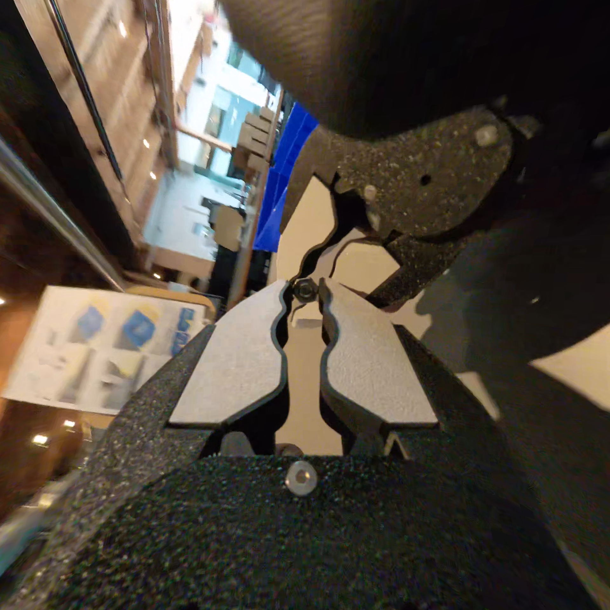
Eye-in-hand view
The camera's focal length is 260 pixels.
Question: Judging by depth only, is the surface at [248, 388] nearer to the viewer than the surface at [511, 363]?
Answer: yep

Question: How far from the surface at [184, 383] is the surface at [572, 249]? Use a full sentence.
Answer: From the surface at [572, 249] to the surface at [184, 383] it is 19.1cm.

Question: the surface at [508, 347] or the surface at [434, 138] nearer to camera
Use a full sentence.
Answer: Of the surface at [508, 347] and the surface at [434, 138], the camera is closer to the surface at [434, 138].

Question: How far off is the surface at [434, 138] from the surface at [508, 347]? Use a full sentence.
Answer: Measured in 3D, the distance from the surface at [508, 347] to the surface at [434, 138] is 12.6cm.

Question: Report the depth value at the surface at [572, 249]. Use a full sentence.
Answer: Looking through the camera, the surface at [572, 249] is about 13.3cm away.

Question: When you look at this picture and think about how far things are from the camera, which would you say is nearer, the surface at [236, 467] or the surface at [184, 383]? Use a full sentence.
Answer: Depth-wise, of the surface at [236, 467] and the surface at [184, 383], the nearer is the surface at [236, 467].

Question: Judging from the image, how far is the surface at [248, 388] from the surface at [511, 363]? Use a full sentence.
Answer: Measured in 3D, the distance from the surface at [248, 388] to the surface at [511, 363] is 15.4cm.

